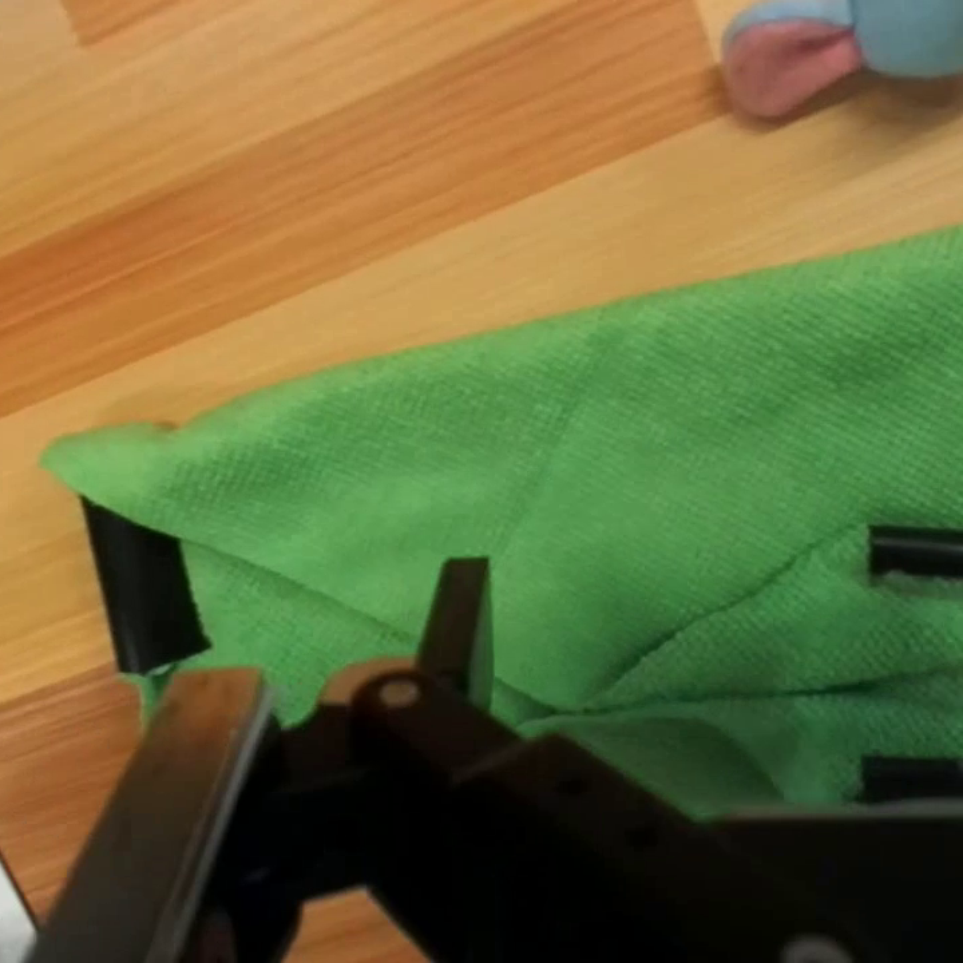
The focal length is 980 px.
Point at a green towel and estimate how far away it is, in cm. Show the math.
Position in the image: (816, 401)
Endpoints: (747, 275), (862, 756)
Apparent size = √((862 - 747)² + (756 - 275)²) = 495 px
Real size ≈ 11.0 cm
Depth = focal length · real size / apparent size = 980 · 11.0 / 495 = 21.8 cm
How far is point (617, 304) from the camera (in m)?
0.21
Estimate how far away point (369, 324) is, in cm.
22.7
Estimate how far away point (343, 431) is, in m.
0.22
